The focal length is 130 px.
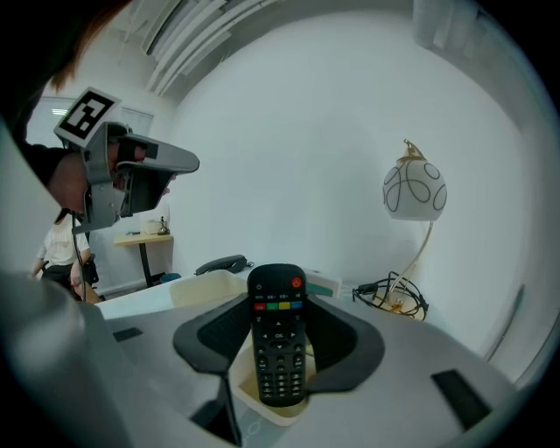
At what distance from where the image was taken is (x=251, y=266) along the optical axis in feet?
1.768

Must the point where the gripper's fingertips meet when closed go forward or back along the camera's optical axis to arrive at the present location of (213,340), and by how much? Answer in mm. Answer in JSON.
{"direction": "back", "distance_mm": 53}

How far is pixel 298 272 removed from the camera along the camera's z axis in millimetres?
104

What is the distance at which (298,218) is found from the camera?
0.520m

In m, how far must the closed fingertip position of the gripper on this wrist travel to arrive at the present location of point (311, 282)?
0.048

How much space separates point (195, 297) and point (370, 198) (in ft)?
1.806

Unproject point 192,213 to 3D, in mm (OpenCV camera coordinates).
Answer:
(-676, -108, 916)

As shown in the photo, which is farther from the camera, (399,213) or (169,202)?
(169,202)

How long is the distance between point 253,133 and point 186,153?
607 millimetres

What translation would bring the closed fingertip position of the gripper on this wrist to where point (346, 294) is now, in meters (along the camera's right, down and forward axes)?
(0.208, 0.153, 0.247)

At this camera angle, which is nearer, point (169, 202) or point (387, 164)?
point (387, 164)

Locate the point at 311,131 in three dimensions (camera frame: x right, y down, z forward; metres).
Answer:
(0.130, -0.389, 0.463)

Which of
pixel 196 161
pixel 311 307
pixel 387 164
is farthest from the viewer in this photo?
pixel 387 164

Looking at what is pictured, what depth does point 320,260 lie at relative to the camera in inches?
19.08

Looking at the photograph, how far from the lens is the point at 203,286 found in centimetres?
22.3

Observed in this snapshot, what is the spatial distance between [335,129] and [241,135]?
0.497m

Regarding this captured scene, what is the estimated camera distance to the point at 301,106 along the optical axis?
0.468m

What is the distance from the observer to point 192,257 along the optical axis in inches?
38.55

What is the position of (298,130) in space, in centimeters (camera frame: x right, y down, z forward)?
(8.0, -41.1, 48.8)

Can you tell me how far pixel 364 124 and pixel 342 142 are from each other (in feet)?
0.369

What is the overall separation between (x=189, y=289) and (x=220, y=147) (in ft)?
2.759

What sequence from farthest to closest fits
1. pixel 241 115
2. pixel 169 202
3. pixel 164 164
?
1. pixel 169 202
2. pixel 241 115
3. pixel 164 164

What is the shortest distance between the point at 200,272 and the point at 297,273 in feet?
1.379

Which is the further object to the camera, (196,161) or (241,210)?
(241,210)

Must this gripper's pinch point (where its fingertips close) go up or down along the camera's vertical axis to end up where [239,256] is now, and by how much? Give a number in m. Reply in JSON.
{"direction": "down", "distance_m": 0.062}

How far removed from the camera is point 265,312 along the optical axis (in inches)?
3.78

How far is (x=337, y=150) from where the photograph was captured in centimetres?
42.7
